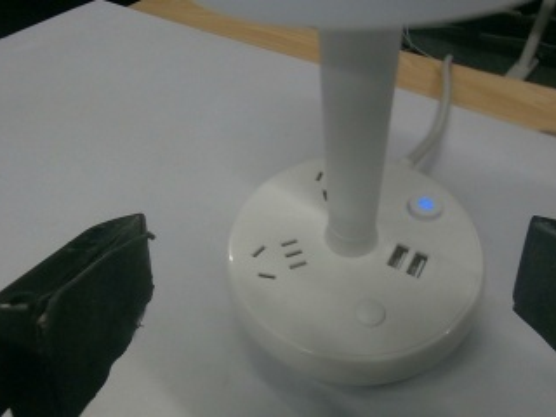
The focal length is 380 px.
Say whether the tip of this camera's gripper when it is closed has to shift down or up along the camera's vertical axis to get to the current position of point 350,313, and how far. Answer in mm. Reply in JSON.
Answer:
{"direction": "down", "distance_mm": 35}

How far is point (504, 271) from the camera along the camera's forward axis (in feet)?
0.61

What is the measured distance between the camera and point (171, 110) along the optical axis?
31.4 cm

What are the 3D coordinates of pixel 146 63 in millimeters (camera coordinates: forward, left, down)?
(372, 128, -142)

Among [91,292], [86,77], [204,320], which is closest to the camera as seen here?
[91,292]

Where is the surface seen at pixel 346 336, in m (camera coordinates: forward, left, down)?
(0.144, -0.026, 0.049)

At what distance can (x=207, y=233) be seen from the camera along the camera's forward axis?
0.22 m

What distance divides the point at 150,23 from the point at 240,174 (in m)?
0.29

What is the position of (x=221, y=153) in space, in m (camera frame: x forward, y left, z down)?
(0.270, 0.040, -0.039)

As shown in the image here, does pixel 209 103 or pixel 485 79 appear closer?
pixel 209 103

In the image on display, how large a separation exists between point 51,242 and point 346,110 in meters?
0.20

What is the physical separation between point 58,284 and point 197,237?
0.16 m

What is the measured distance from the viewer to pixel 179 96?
12.86 inches

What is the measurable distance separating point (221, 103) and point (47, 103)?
0.16 metres

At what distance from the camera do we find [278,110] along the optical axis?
29.9cm

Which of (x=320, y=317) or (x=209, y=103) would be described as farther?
(x=209, y=103)

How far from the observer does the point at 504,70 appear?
163.0 centimetres

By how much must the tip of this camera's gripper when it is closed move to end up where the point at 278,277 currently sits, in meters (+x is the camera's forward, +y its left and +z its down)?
(0.052, 0.013, 0.023)

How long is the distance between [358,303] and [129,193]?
17.0 centimetres

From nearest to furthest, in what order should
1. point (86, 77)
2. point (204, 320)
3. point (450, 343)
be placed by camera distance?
point (450, 343)
point (204, 320)
point (86, 77)

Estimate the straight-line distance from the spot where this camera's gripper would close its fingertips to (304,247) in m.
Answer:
0.06

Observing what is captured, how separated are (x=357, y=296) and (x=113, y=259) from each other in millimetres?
106

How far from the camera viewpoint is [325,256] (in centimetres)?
16.8

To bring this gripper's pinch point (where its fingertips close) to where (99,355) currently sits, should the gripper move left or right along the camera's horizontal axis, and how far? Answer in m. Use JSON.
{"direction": "left", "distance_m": 0.045}

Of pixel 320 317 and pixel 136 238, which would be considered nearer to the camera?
pixel 136 238

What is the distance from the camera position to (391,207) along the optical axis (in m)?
0.18

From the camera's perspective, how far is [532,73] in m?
1.62
